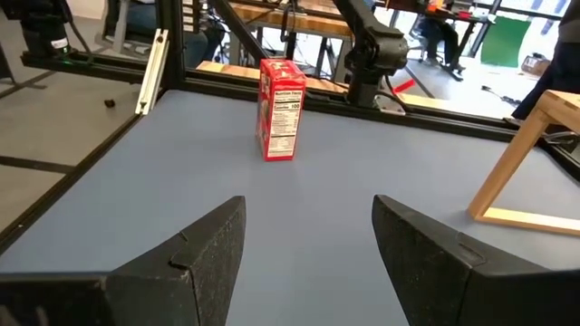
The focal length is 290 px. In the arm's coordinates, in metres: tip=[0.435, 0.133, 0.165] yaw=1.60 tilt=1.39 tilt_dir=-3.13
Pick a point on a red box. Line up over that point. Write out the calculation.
Red box: pixel (283, 78)
Going straight down, the gripper lands: below the image
Error right in the image ≈ -0.015 m
Error up in the image ≈ 0.264 m
Image right, in the arm's axes = (cos(yaw), sin(yaw)) = (cos(1.60), sin(1.60)) = (-0.029, 1.000)
Image up, in the arm's axes = (-sin(yaw), cos(yaw)) = (-1.000, -0.029)
Move = error right × image right + error up × image up = -0.015 × (-0.029, 1.000) + 0.264 × (-1.000, -0.029) = (-0.264, -0.023) m
Target = tip + move = (0.435, 0.133) + (-0.264, -0.023) = (0.171, 0.110) m
Length of the move = √((-0.264)² + (-0.023)²) = 0.265 m
Lined up before the move (within 0.02 m)? 0.265 ≥ 0.02, so no
